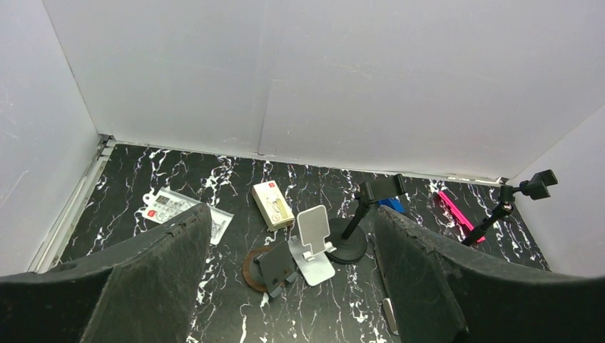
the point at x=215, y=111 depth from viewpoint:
0.712 m
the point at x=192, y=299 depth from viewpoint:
0.124 m
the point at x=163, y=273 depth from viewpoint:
0.096 m
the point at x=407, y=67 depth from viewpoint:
0.643 m
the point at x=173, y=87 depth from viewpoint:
0.661 m
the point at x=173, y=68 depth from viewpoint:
0.627 m
